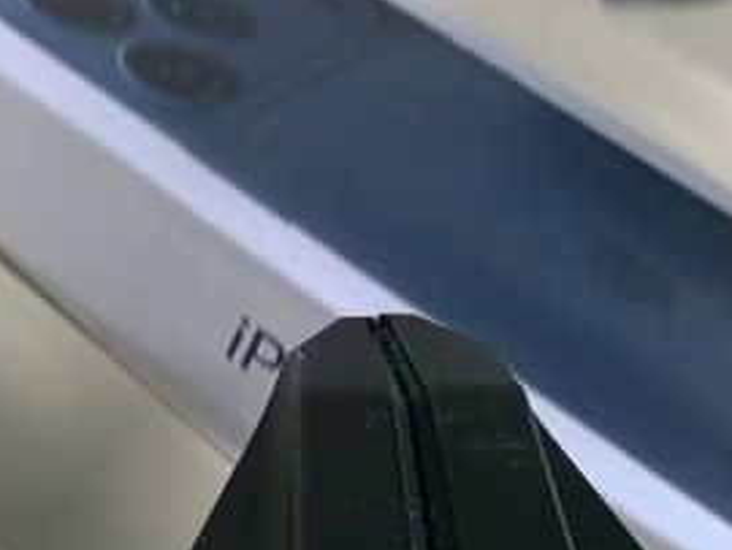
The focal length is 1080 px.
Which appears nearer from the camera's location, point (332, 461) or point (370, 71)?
point (332, 461)

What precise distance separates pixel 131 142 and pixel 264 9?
0.167ft

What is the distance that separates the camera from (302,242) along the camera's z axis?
13.4 centimetres

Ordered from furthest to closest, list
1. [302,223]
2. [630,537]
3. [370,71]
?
[370,71] > [302,223] > [630,537]

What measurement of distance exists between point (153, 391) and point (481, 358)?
0.079m

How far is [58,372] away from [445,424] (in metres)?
0.088

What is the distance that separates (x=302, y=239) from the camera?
0.440ft

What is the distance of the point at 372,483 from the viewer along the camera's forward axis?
0.069m

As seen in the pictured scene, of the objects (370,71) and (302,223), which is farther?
(370,71)

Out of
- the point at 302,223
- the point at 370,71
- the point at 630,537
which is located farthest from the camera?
the point at 370,71

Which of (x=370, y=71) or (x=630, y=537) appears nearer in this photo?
(x=630, y=537)

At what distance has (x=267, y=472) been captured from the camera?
2.85 inches

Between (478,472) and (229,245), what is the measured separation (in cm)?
6.9

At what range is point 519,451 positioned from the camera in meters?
0.072

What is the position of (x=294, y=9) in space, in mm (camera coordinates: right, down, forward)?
(-13, -46, 185)

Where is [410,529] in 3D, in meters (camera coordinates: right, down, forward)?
(0.003, 0.016, 0.066)

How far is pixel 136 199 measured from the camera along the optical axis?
0.451 ft

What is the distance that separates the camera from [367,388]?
78mm

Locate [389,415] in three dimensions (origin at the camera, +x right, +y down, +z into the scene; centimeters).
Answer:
(0.1, 1.0, 7.5)

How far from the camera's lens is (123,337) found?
0.148 meters

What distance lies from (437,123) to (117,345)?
0.065 meters

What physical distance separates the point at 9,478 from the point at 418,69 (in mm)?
101

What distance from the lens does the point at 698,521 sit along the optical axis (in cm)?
12.4
